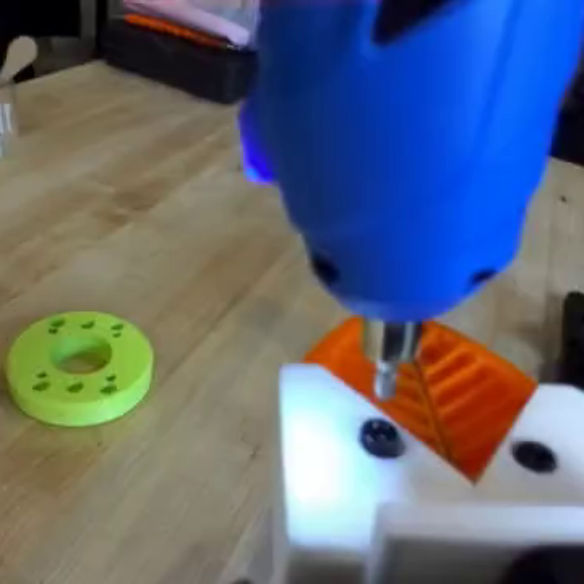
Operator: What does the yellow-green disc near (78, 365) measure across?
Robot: approximately 0.086 m
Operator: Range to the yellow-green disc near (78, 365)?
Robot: approximately 0.380 m
